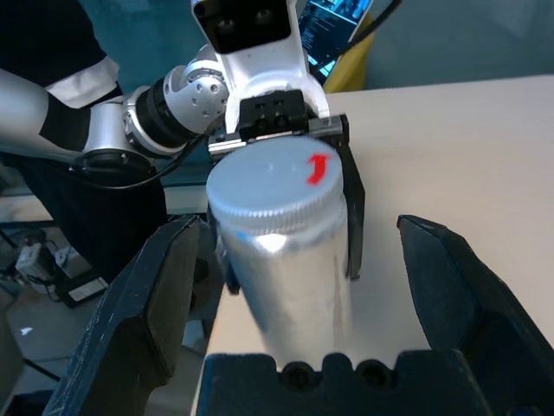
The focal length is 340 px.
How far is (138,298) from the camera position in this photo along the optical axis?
80mm

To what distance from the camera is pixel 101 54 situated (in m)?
0.835

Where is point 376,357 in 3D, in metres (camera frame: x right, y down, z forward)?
(0.087, 0.125, 0.281)

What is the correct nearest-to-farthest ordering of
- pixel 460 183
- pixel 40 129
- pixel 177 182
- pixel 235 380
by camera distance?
pixel 235 380, pixel 40 129, pixel 460 183, pixel 177 182

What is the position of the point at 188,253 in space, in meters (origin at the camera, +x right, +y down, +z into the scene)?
(-0.027, 0.015, 0.110)

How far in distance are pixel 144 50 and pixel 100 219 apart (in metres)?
0.657

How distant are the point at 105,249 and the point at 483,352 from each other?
1.035 meters

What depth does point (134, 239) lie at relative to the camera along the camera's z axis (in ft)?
3.308

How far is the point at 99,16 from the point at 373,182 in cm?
112.3

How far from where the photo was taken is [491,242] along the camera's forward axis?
1.157 feet

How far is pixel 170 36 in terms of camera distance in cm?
115.8

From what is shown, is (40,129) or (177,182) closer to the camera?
(40,129)

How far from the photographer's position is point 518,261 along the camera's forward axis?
1.083 feet

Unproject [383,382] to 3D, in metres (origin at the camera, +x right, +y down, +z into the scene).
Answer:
(0.019, 0.030, 0.058)

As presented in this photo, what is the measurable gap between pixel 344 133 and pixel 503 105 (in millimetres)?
530

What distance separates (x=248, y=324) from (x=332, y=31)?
0.619 metres

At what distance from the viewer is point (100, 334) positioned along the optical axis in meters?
0.072

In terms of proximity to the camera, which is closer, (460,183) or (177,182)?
(460,183)

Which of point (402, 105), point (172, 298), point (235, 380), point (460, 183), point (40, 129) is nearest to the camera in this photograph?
point (235, 380)

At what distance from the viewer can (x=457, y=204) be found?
0.404 metres

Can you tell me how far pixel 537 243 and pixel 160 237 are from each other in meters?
0.387

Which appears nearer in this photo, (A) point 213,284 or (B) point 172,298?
(B) point 172,298

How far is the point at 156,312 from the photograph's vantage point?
83mm
